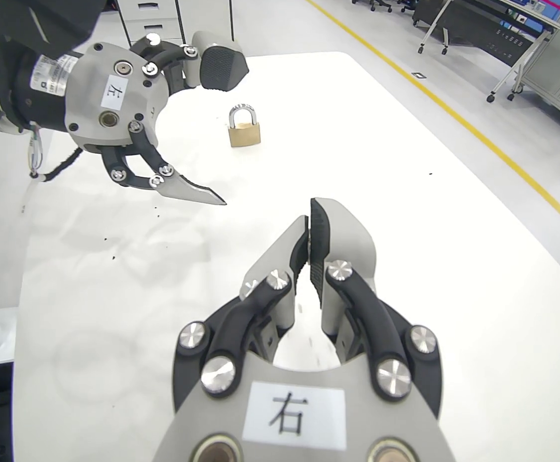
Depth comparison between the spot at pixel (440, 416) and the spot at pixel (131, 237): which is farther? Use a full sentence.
Between the spot at pixel (131, 237) and the spot at pixel (440, 416), the one that lies farther from the camera is the spot at pixel (131, 237).
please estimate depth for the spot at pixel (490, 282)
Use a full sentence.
The spot at pixel (490, 282) lies at roughly 24.9 cm from the camera.
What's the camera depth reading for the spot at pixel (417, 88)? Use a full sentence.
The camera's distance to the spot at pixel (417, 88) comes out to 188.5 cm.
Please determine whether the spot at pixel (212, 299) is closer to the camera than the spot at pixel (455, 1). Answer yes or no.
Yes
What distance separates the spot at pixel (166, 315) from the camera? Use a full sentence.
From where the picture was taken, the spot at pixel (166, 315) is about 23.8 cm away.
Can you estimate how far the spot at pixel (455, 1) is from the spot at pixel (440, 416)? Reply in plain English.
Straight-line distance, the spot at pixel (440, 416) to the spot at pixel (455, 1): 344.1 cm.
